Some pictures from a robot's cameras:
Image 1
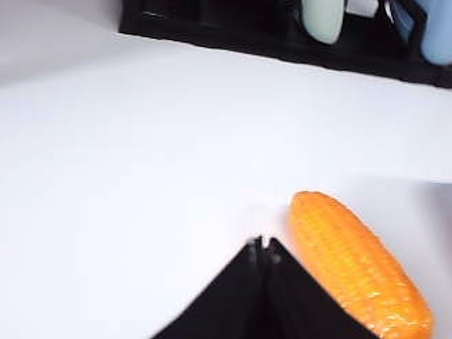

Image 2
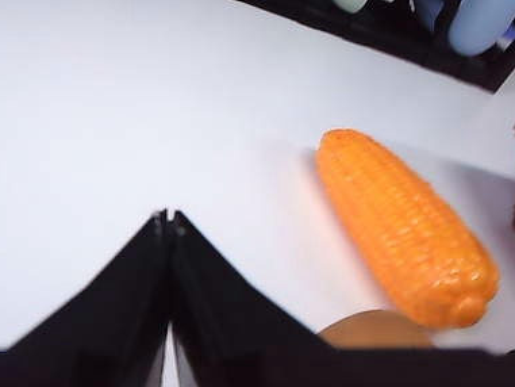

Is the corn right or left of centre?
right
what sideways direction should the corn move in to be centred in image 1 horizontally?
left
